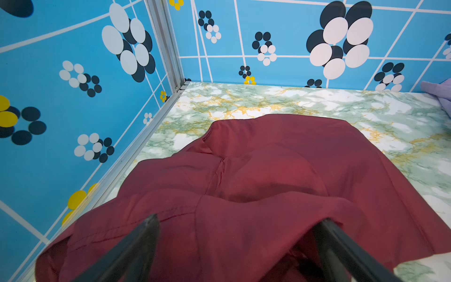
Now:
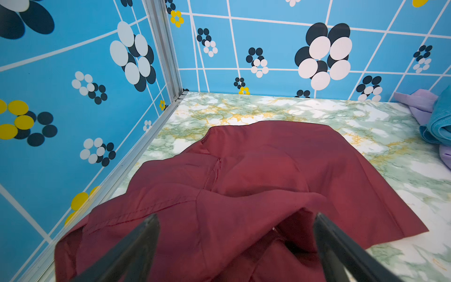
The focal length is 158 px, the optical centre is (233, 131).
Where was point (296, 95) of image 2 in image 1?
[306, 85]
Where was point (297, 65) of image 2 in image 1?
[308, 52]
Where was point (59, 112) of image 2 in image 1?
[47, 107]
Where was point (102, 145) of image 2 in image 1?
[99, 141]
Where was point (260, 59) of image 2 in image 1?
[267, 45]
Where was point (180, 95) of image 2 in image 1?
[182, 85]
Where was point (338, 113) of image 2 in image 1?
[353, 105]
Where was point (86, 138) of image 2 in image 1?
[80, 133]
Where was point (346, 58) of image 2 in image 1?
[365, 43]
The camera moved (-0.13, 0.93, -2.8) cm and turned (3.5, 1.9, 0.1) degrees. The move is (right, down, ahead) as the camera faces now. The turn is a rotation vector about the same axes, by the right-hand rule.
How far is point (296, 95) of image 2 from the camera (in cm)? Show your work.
Match in image 1: (306, 85)
Lens distortion: small
With the camera's turn undone = (306, 85) rotated by (-3.5, -1.9, -0.1) degrees = (299, 96)
Disparity in x = 299 − 296 = 3 px, too small to triangulate
Depth by eye ≈ 53.0 cm
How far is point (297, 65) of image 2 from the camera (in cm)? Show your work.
Match in image 1: (308, 52)
Lens distortion: small, but non-square pixels can throw off triangulation
Depth by eye ≈ 48.1 cm
